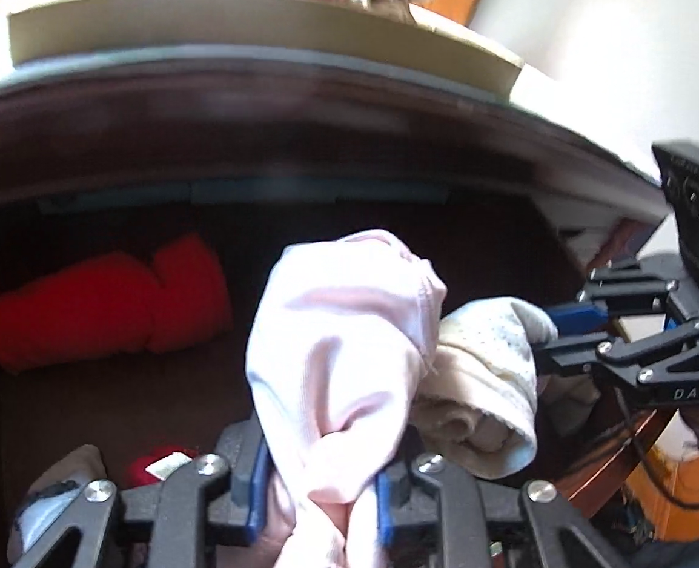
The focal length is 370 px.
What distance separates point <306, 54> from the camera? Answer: 5.4 in
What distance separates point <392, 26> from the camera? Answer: 5.7 in
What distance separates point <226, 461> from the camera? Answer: 2.6 in
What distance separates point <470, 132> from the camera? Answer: 6.9 in
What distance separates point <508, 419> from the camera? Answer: 3.9 in
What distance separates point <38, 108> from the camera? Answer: 3.3 in
